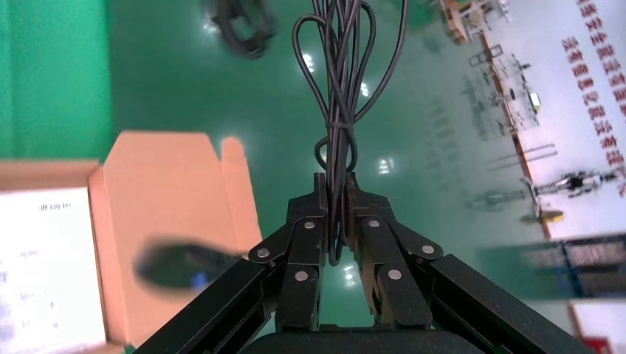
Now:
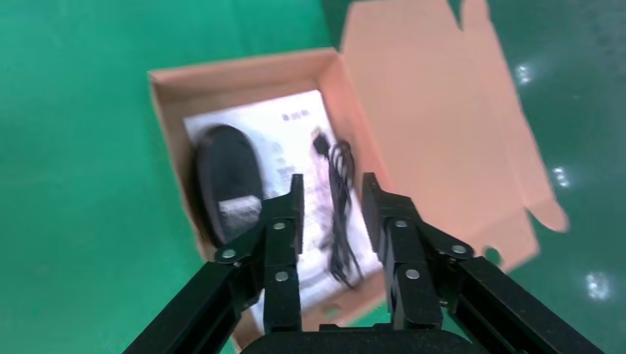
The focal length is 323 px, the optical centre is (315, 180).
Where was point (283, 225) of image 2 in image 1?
on the gripper
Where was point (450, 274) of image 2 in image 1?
on the gripper
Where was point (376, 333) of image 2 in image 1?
on the gripper
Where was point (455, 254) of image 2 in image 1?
on the gripper
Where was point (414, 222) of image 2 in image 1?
on the gripper
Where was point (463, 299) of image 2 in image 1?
on the gripper
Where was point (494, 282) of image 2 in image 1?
on the gripper
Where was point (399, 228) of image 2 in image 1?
on the gripper
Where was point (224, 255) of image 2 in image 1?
on the gripper
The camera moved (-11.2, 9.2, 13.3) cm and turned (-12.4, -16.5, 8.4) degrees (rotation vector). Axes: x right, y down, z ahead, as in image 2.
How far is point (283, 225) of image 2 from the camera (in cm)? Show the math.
Match in image 1: it moves with the camera, so can't triangulate
Estimated depth: about 10.6 cm
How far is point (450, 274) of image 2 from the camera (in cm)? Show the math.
Match in image 1: it moves with the camera, so can't triangulate
Estimated depth: about 9.2 cm
